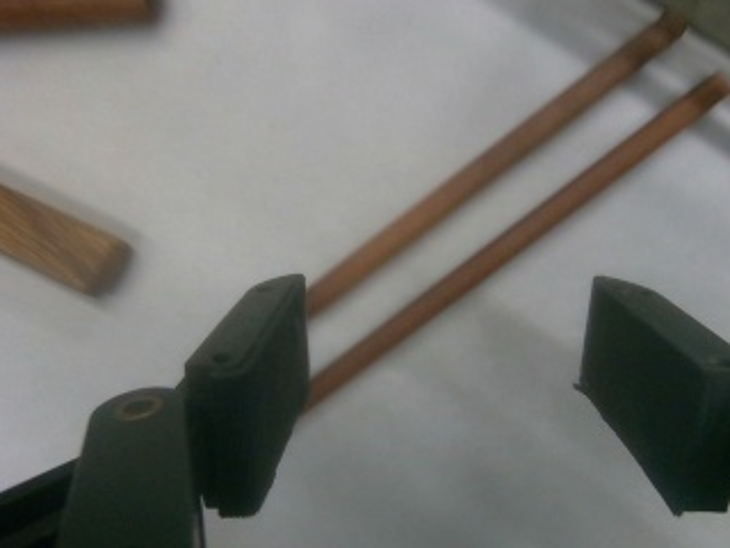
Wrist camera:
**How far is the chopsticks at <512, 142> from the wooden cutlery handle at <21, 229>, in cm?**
12.8 centimeters.

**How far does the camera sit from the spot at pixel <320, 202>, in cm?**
13.6 centimeters.

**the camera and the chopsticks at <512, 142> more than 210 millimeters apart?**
No.

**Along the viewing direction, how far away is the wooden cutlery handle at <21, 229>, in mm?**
129 millimeters.

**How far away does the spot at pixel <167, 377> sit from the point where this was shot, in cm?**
13.3 centimeters.

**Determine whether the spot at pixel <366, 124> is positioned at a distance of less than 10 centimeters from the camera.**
No.

